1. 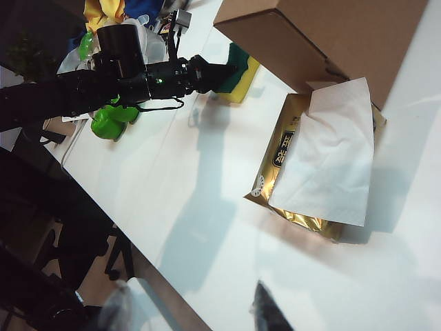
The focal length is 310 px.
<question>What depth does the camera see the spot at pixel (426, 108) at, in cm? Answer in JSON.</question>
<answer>{"value_cm": 29.9}</answer>
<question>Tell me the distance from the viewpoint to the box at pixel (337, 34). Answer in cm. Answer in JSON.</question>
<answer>{"value_cm": 26.4}</answer>
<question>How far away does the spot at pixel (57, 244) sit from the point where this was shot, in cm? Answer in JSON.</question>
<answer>{"value_cm": 170.4}</answer>
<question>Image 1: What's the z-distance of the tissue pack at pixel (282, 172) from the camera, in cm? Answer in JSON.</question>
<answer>{"value_cm": 31.9}</answer>
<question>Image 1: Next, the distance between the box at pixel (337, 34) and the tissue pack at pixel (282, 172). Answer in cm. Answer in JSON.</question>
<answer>{"value_cm": 13.4}</answer>
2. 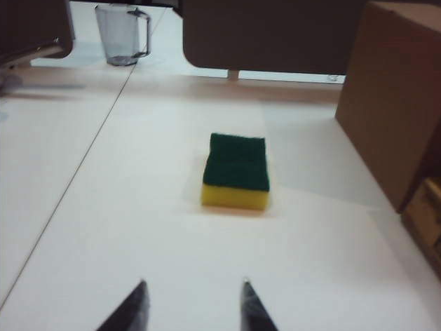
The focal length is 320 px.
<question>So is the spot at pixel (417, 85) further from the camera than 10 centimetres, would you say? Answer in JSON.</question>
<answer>{"value": true}</answer>
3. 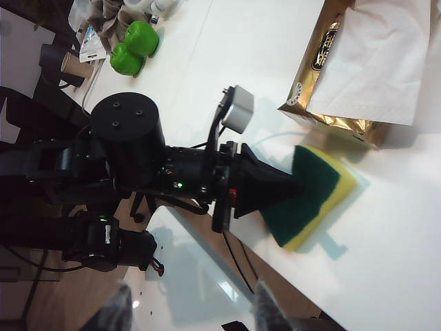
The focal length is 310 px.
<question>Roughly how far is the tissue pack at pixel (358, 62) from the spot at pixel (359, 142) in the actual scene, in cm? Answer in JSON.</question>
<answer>{"value_cm": 7.6}</answer>
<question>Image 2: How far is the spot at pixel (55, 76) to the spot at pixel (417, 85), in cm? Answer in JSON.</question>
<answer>{"value_cm": 57.2}</answer>
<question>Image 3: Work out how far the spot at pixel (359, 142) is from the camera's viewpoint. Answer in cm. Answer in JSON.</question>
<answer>{"value_cm": 30.7}</answer>
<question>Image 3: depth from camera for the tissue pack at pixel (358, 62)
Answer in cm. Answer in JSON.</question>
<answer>{"value_cm": 27.5}</answer>
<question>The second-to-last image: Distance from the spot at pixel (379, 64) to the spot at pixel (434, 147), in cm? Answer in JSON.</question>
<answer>{"value_cm": 14.3}</answer>
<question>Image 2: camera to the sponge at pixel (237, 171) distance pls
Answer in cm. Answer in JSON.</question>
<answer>{"value_cm": 34.1}</answer>
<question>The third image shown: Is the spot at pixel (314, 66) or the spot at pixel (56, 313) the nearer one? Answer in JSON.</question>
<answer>{"value": "spot at pixel (314, 66)"}</answer>
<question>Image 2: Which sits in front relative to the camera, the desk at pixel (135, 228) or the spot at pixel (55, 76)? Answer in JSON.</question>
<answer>{"value": "desk at pixel (135, 228)"}</answer>
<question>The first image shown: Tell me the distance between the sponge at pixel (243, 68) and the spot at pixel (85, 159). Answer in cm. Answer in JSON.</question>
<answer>{"value_cm": 73.8}</answer>
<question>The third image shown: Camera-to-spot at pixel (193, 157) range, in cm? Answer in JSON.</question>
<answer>{"value_cm": 32.3}</answer>
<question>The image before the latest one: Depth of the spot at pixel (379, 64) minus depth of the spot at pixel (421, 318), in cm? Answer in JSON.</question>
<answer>{"value_cm": 14.6}</answer>
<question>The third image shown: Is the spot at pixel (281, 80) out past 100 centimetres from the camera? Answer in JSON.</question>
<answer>{"value": false}</answer>
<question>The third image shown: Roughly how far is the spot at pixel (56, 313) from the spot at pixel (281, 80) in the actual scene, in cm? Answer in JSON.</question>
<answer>{"value_cm": 377.7}</answer>
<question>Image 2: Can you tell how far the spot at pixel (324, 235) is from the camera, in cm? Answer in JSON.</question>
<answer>{"value_cm": 31.1}</answer>
